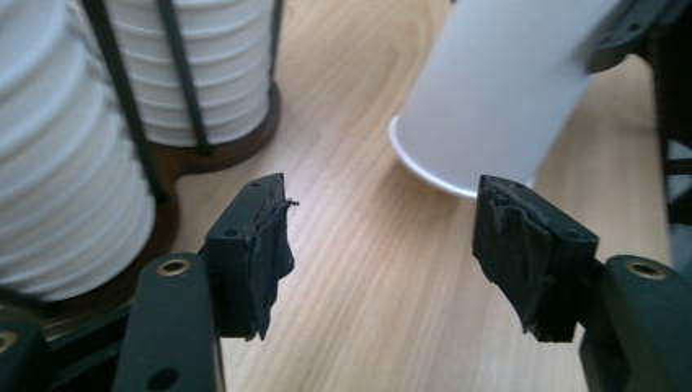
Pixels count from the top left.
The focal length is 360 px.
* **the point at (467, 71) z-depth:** 155mm
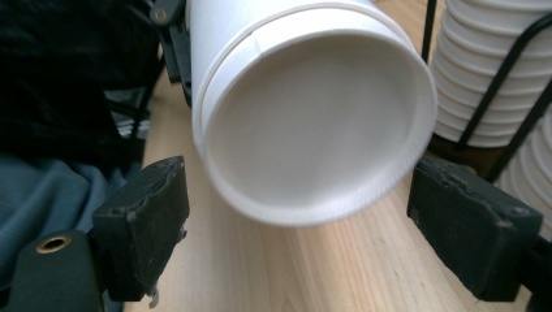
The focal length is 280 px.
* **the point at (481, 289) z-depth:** 67mm
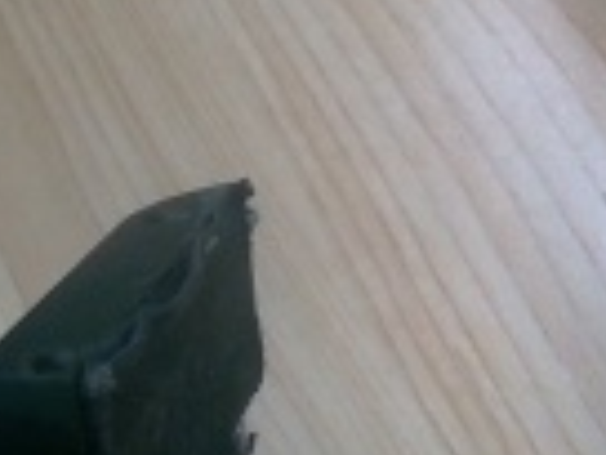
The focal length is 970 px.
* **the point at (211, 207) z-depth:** 95mm
